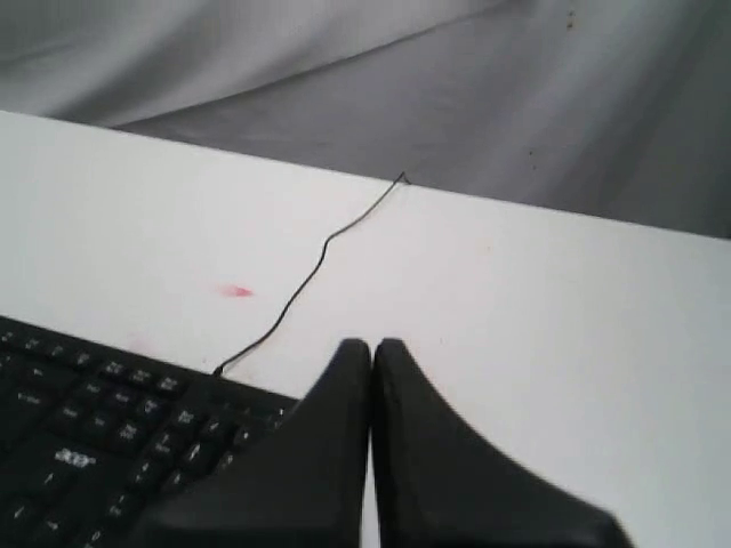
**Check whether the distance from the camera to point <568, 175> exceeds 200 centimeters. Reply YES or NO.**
NO.

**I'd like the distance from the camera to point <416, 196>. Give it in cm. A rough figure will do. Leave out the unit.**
68

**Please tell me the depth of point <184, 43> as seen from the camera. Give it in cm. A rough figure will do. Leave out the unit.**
119

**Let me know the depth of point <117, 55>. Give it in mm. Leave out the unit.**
1222

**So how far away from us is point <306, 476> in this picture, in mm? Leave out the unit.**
64

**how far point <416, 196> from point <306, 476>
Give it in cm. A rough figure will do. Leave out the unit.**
63

